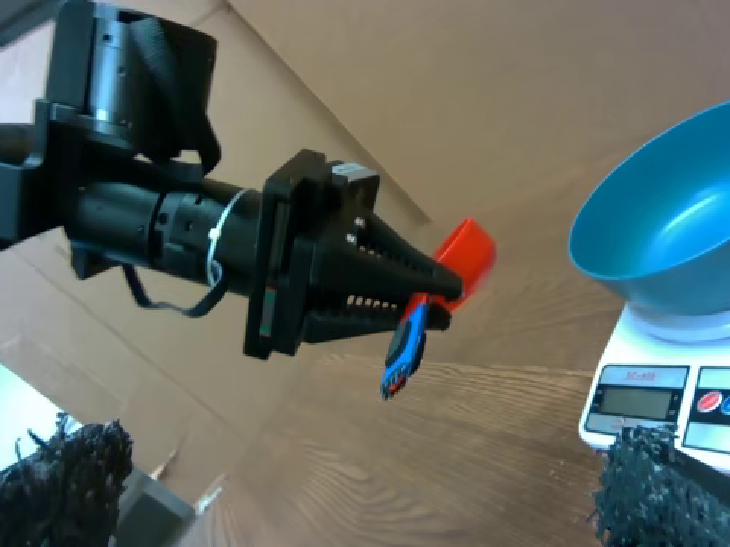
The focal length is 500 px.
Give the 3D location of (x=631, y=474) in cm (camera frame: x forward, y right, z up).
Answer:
(8.8, 4.8, -3.6)

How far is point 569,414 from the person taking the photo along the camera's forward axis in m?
0.41

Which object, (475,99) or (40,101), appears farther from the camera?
(475,99)

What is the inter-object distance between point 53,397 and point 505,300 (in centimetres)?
77.6

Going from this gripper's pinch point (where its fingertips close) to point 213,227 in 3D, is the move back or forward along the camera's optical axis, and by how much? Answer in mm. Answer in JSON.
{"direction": "forward", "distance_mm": 149}

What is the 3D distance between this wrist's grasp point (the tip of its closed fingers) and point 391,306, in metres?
0.17

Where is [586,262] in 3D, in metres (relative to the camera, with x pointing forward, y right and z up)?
(0.376, 0.170, 0.009)

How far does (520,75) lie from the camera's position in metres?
0.69

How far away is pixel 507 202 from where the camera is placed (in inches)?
33.33

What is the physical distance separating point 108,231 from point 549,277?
477 mm

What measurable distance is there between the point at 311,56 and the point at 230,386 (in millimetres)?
662

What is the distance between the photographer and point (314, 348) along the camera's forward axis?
1.07 metres

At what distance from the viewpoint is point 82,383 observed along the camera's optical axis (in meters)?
0.88

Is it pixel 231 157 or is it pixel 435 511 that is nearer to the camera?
pixel 435 511

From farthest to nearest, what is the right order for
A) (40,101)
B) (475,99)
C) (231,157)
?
(231,157), (475,99), (40,101)

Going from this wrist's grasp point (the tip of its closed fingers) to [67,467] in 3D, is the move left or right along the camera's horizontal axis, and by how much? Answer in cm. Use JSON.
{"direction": "left", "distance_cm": 4.7}

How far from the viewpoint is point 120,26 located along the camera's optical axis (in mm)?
224

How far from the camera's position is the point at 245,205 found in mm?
249

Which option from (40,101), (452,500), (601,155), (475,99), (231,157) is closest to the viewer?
(40,101)

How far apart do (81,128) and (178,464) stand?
841mm

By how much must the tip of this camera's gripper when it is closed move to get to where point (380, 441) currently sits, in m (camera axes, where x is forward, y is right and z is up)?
(0.511, 0.019, -0.172)

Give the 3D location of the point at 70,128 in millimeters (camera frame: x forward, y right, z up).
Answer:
(242, -144, 71)

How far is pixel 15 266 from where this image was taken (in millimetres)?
852

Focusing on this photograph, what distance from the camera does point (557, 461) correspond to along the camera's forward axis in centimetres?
38.1

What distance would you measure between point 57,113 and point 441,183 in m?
0.82

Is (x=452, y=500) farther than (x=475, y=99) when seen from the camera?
No

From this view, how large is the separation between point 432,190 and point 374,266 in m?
0.82
